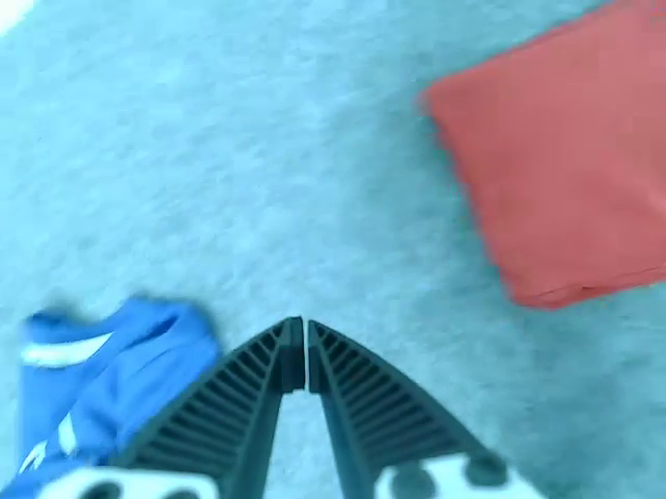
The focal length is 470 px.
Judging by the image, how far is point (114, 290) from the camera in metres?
0.336

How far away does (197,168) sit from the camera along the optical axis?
1.082ft

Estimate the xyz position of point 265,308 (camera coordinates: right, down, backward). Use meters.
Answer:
(-0.043, 0.038, -0.311)

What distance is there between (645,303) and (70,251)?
0.378 m

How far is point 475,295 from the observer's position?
0.929 feet

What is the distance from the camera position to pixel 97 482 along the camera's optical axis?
0.236 feet

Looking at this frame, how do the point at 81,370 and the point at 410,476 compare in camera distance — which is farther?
the point at 81,370

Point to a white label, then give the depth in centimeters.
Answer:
(65, 355), 32.1 centimeters

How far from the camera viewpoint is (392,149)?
0.987 feet

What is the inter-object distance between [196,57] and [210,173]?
0.279 feet

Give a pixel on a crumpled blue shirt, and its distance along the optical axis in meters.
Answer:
(93,385), 0.311 meters

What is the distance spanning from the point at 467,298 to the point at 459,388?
5.3 cm

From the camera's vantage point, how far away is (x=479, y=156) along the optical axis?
0.289 meters

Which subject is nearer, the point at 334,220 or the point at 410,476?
the point at 410,476

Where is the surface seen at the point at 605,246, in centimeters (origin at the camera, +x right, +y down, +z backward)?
(15.7, -0.2, -27.0)

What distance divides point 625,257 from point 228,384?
252 mm

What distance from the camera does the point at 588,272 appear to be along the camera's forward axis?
0.887 ft

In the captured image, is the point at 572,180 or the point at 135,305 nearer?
the point at 572,180

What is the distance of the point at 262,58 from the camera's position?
1.067 ft
